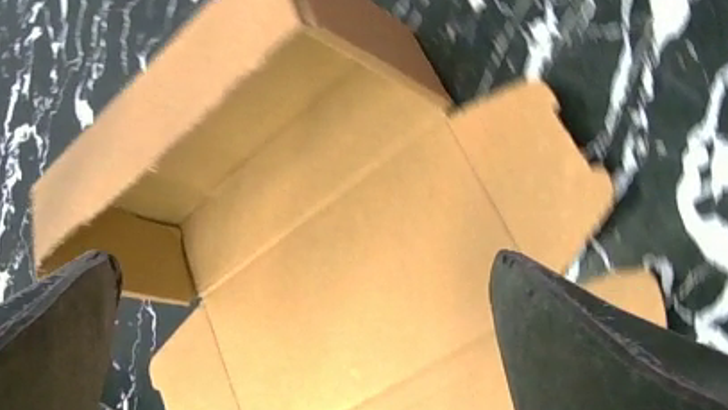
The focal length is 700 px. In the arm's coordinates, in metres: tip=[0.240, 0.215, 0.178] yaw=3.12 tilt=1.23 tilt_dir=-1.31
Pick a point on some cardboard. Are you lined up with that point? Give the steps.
Cardboard: at (290, 174)
Spot straight below the gripper: (566, 313)
Gap right in the picture ≈ -0.131 m
Gap up in the picture ≈ 0.077 m
Picture right, in the arm's axes = (cos(yaw), sin(yaw)) = (cos(3.12), sin(3.12)) = (-1.000, 0.022)
Picture up, in the arm's axes = (-sin(yaw), cos(yaw)) = (-0.022, -1.000)
Move = gap right · picture right + gap up · picture up = -0.131 · (-1.000, 0.022) + 0.077 · (-0.022, -1.000) = (0.129, -0.080) m
Goal = tip + move = (0.240, 0.215) + (0.129, -0.080) = (0.369, 0.135) m
Length of the move = √(0.129² + (-0.080)²) = 0.152 m
Lined up (within 0.02 m)? 0.152 ≥ 0.02, so no
